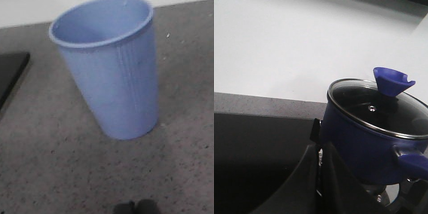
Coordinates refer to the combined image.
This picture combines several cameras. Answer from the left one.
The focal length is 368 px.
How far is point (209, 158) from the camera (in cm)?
30.0
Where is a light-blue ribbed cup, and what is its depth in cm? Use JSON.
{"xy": [111, 65], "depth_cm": 27.3}
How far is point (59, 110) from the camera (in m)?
0.388
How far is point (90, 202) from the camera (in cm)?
28.8
